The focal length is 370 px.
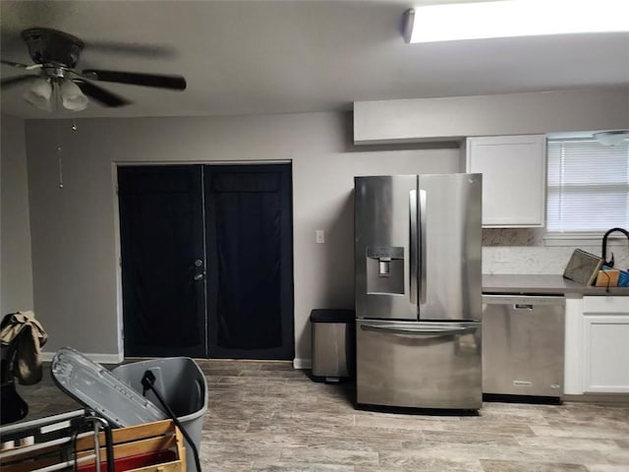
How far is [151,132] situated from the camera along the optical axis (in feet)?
11.7

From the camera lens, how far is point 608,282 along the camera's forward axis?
2.74m

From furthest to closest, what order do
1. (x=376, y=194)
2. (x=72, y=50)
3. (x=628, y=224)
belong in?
(x=628, y=224), (x=376, y=194), (x=72, y=50)

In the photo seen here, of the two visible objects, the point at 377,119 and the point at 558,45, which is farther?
the point at 377,119

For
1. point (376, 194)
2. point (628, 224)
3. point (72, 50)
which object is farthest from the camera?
point (628, 224)

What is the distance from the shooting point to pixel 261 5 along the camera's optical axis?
5.47ft

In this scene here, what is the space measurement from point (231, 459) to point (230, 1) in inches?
96.6

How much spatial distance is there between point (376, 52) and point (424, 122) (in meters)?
1.05

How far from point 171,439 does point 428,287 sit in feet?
6.09

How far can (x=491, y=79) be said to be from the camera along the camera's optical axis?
8.59ft

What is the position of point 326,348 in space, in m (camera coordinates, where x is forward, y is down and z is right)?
(3.18, 0.98, 0.11)

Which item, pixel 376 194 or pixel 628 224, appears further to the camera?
pixel 628 224

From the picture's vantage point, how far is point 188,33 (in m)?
1.92

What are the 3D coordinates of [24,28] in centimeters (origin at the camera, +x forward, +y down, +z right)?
(182, -103, -144)

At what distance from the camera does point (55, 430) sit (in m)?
1.51

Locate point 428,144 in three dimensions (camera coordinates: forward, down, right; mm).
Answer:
(3324, -835, 1041)

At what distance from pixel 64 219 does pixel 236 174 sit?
1786mm

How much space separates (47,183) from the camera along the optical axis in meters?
3.65

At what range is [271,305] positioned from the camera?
3.62 meters

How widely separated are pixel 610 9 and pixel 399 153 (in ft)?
5.87

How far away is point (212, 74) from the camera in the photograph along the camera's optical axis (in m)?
2.47

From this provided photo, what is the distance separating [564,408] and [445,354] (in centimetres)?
102
